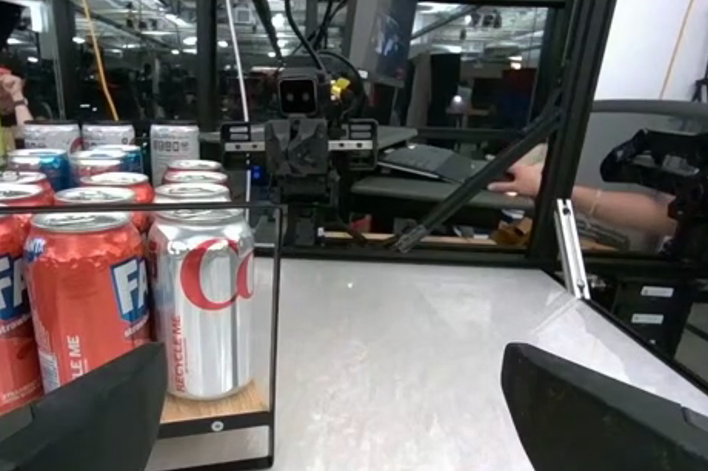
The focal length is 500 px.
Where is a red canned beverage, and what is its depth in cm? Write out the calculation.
Location: (85, 247)
Edges: (33, 303), (146, 288)
Apparent size = √((146 - 33)² + (303 - 288)²) = 114 px
True size ≈ 6.0 cm
Depth = focal length · true size / apparent size = 500 · 6.0 / 114 = 26.3 cm
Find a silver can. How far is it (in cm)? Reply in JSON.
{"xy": [200, 239], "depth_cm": 28.2}
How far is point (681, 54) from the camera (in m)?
1.940
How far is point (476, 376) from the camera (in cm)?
45.5
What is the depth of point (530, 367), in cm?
9.5
